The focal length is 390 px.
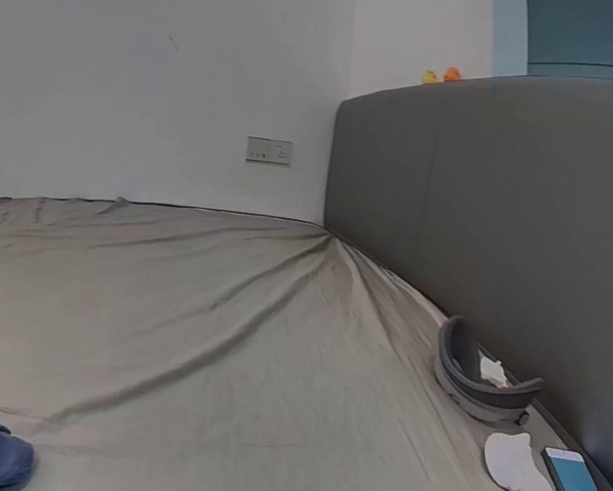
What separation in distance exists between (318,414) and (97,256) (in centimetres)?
58.3

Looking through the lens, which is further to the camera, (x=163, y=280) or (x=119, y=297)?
(x=163, y=280)

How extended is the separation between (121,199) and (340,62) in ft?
3.302

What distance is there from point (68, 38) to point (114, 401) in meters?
1.450

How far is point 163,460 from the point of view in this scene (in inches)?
10.87

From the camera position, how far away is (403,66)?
115.8cm

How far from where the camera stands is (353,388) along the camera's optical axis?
0.467 metres

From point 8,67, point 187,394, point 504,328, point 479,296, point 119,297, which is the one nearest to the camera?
point 187,394

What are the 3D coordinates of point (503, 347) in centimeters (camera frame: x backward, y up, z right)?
(-62.8, -14.6, 34.9)

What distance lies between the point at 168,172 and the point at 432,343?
114.7 cm

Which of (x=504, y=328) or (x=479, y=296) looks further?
(x=479, y=296)

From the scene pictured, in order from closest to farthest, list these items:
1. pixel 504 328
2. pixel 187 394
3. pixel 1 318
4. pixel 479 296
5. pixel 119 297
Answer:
pixel 187 394, pixel 1 318, pixel 119 297, pixel 504 328, pixel 479 296

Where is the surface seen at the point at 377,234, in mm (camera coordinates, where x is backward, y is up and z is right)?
(-1136, 37, 203)

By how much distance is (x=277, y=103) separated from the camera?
1481mm

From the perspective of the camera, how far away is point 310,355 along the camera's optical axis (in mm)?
524

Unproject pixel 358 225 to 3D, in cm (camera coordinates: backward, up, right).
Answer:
(-127.1, 6.5, 16.6)

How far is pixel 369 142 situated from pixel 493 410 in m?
0.921

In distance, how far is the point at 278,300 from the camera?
68.4 centimetres

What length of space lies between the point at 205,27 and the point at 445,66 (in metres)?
0.866

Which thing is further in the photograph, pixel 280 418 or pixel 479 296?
pixel 479 296

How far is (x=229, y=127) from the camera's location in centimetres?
145.4

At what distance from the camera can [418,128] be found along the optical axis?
96.1cm

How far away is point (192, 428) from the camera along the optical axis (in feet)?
1.067
